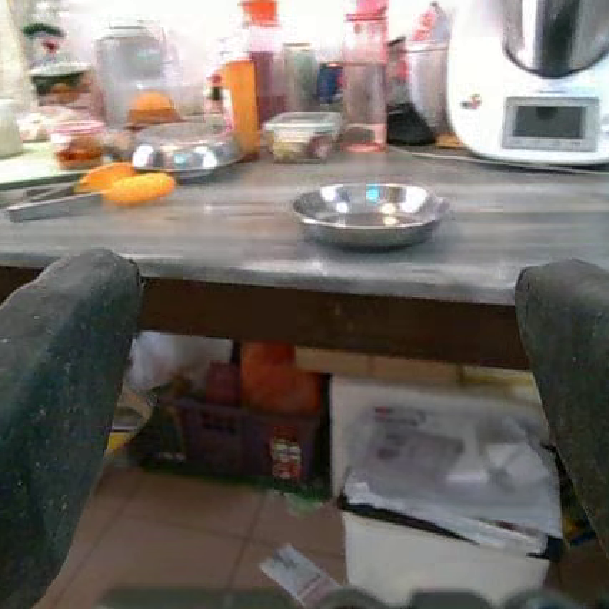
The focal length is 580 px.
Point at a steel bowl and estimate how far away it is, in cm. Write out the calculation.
Position in the image: (185, 150)
Opposite edges: (133, 150), (239, 150)
Size in pixels = 239 - 133 = 106 px
Physical size ≈ 14.6 cm
Depth = focal length * physical size / size in pixels = 580 * 14.6 / 106 = 79.9 cm
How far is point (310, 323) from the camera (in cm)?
52.4
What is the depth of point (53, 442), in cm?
7.0
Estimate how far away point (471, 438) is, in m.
0.96
